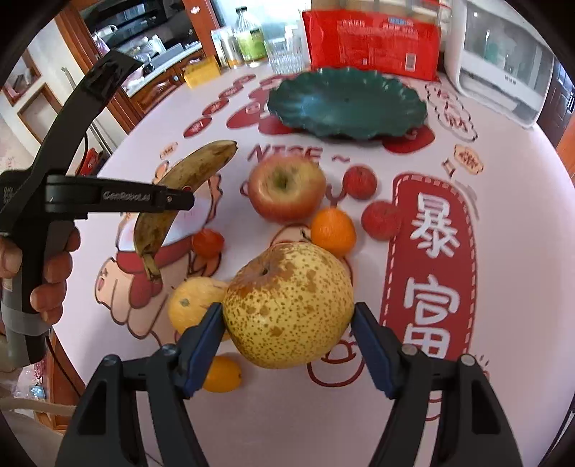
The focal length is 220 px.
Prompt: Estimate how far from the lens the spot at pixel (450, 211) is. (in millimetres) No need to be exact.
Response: 175mm

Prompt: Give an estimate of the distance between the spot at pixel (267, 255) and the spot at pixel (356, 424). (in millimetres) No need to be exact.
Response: 143mm

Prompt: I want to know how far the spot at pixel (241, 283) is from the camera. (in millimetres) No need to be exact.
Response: 101mm

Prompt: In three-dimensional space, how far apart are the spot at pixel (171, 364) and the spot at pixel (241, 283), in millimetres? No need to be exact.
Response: 50mm

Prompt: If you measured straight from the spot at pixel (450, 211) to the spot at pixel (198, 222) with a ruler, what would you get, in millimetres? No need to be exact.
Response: 264mm

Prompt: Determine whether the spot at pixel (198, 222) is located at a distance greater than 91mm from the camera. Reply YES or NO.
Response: YES

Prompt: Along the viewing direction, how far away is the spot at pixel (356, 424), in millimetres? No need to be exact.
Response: 119mm

